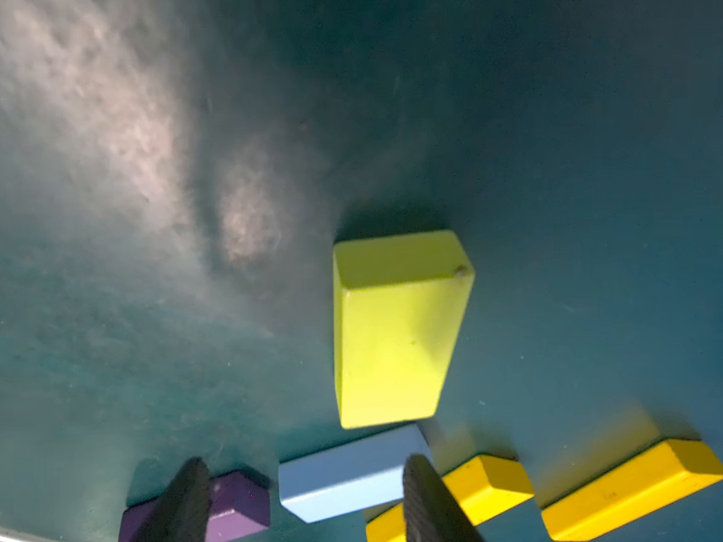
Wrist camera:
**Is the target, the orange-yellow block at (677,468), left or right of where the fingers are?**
right

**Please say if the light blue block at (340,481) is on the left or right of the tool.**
right

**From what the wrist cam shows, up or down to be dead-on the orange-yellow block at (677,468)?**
down

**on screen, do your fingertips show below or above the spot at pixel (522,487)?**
above

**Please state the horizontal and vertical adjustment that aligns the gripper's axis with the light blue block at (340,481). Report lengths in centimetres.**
right 1.3 cm and down 6.9 cm

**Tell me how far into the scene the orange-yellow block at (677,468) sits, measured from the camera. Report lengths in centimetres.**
roughly 18.9 cm

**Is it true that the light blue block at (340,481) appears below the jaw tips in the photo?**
yes

